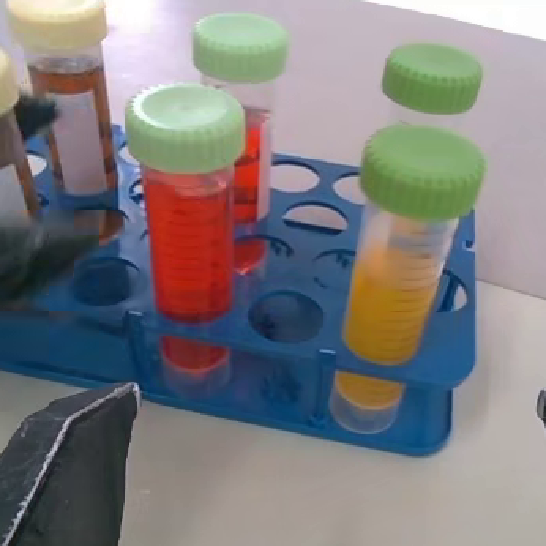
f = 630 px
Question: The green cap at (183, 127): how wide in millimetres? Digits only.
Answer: 33

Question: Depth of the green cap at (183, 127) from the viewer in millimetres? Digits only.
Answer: 176

